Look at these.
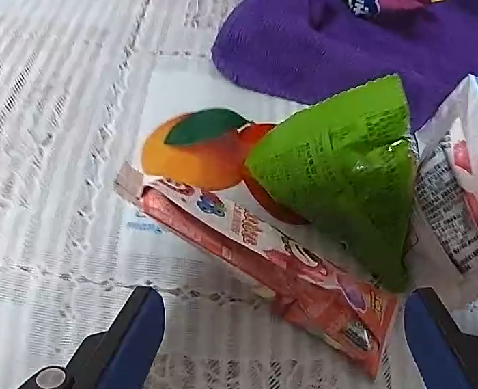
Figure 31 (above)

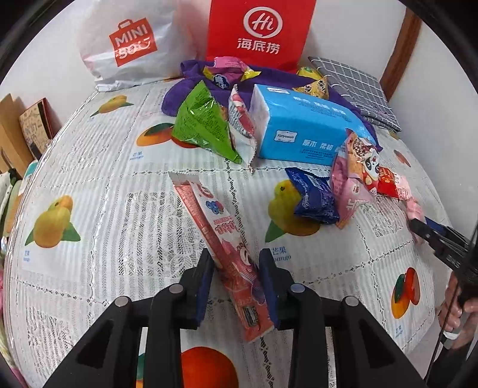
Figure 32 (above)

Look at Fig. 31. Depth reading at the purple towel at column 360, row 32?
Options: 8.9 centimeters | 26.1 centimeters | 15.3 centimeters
26.1 centimeters
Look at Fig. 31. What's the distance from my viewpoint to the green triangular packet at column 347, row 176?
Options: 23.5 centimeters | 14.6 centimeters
14.6 centimeters
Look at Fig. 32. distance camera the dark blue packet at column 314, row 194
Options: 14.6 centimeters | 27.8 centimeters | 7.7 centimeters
14.6 centimeters
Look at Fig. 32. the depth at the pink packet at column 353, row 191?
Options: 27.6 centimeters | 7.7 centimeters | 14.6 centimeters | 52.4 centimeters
14.6 centimeters
